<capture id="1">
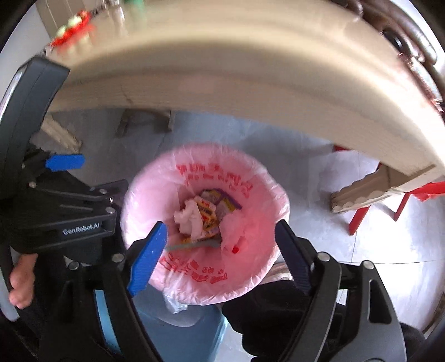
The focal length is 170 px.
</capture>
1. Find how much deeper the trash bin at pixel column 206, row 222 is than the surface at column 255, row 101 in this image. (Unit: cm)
approximately 25.2 centimetres
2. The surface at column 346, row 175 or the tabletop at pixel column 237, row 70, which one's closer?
the tabletop at pixel column 237, row 70
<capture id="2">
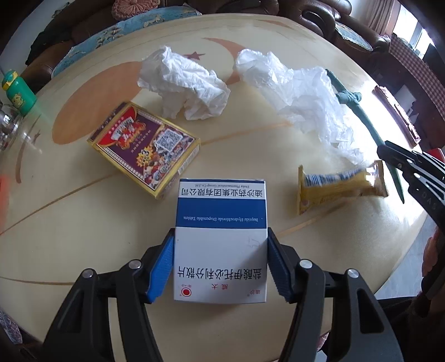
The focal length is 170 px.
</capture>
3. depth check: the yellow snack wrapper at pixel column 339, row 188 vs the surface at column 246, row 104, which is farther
the surface at column 246, row 104
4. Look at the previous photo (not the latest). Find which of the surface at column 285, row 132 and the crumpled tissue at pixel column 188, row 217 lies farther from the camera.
the surface at column 285, row 132
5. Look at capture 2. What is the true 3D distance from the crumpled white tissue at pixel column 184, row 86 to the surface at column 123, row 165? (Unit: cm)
approximately 8.1 centimetres
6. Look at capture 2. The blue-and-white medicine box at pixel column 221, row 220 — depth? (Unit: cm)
approximately 10.6 centimetres
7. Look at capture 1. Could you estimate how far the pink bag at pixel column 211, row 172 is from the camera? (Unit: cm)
approximately 34.4 centimetres
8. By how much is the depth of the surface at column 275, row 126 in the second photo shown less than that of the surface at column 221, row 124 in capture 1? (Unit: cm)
44.2 centimetres
